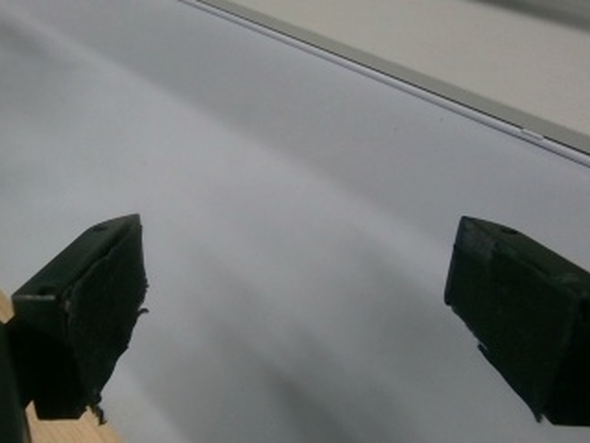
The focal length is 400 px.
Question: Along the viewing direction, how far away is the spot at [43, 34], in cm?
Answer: 28.4 cm, roughly.

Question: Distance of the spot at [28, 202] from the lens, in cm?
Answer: About 19.7 cm from the camera.

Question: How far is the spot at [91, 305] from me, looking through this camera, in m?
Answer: The camera is 0.066 m from the spot at [91, 305].

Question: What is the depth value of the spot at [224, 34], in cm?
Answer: Approximately 27.6 cm.

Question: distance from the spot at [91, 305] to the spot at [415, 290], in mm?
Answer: About 135 mm.

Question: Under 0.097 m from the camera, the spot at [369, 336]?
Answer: nope

